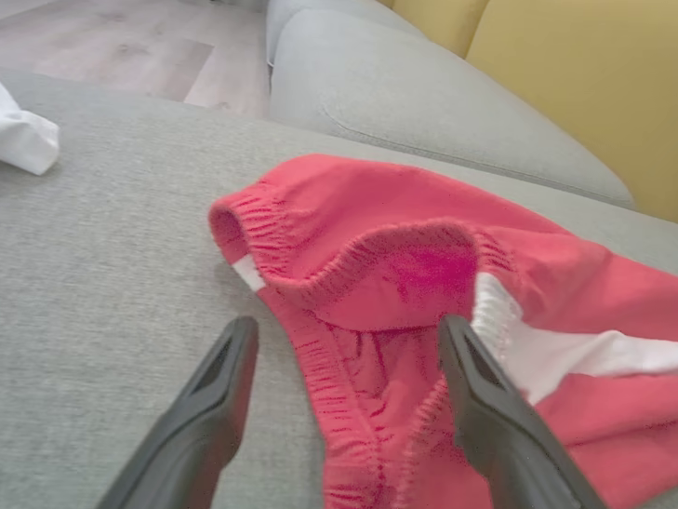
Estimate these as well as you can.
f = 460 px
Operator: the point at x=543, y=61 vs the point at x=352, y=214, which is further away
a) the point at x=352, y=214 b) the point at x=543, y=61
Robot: b)
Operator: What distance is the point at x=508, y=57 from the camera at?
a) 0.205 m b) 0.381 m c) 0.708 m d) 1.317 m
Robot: d)
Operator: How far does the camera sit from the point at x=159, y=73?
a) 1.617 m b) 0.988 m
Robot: a)
